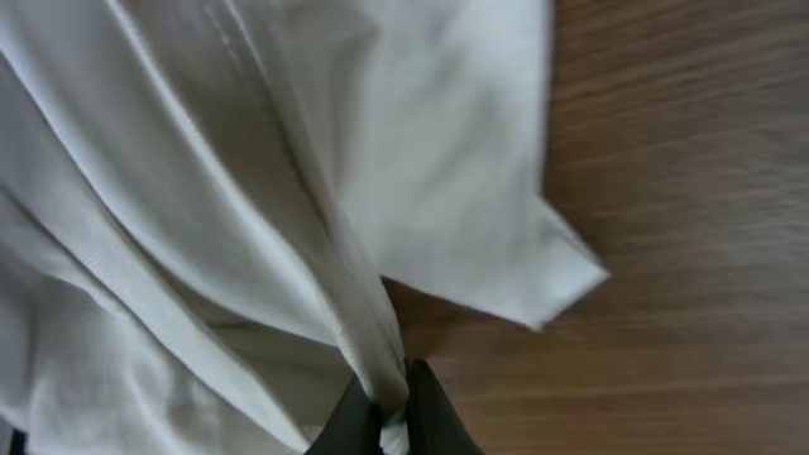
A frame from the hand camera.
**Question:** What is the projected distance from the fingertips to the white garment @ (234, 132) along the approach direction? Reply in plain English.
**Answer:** The fingertips would draw level with the white garment @ (234, 132) after a forward move of 0.037 metres.

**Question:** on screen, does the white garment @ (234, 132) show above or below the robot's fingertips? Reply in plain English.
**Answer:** The white garment @ (234, 132) appears above the robot's fingertips in the 2D image.

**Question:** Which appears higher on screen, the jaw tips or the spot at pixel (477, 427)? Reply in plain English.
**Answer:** In the photo, the jaw tips appear higher than the spot at pixel (477, 427).

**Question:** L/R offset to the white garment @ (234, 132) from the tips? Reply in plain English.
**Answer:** The left/right gap between the gripper fingers and the white garment @ (234, 132) measures 0.044 metres left.

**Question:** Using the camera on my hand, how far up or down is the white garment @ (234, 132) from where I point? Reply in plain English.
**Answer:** Looking through the wrist camera, the vertical separation between the gripper's forward line and the white garment @ (234, 132) is 0.049 metres up.

